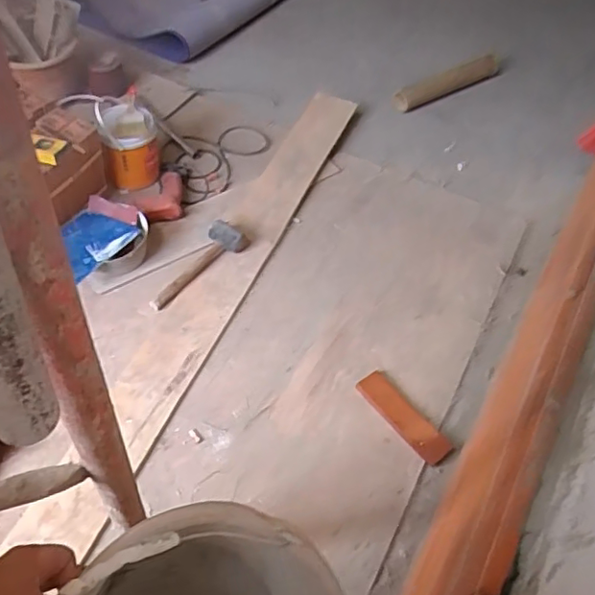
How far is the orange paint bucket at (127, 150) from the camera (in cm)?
156.7
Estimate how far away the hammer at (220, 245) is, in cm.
143.8
